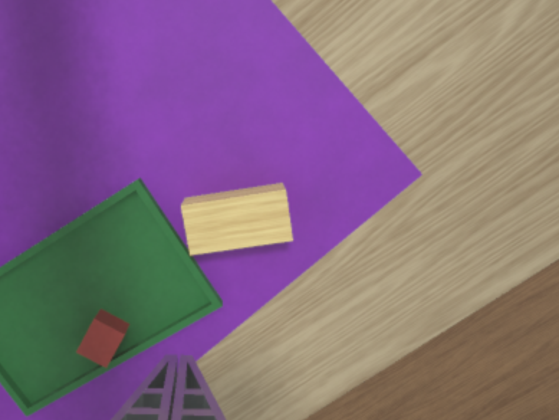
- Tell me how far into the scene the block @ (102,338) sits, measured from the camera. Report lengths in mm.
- 376 mm
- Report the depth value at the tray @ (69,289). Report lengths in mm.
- 383 mm
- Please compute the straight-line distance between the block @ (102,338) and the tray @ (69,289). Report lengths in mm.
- 52 mm
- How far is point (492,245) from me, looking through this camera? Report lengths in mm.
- 408 mm
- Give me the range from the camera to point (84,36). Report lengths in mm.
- 340 mm
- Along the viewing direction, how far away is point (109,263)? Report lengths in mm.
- 381 mm
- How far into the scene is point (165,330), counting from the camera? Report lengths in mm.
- 391 mm
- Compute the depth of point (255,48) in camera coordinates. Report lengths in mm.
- 354 mm
